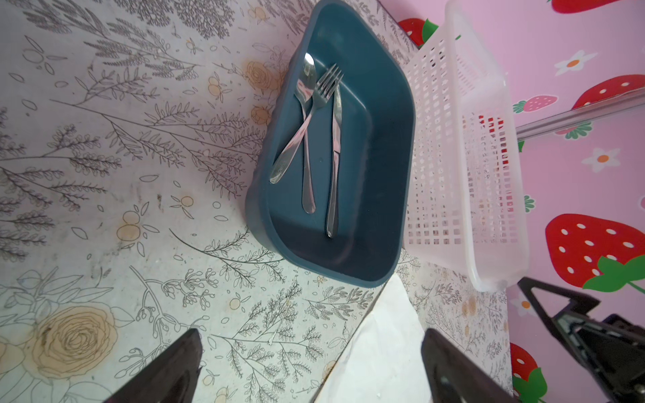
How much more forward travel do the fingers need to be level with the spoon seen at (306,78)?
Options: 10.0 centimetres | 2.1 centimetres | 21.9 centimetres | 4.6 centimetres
21.9 centimetres
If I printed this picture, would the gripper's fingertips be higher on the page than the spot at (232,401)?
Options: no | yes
yes
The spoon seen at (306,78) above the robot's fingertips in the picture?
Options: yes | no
yes
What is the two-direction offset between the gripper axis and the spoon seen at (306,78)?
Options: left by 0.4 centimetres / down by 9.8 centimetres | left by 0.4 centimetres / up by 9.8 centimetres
left by 0.4 centimetres / up by 9.8 centimetres
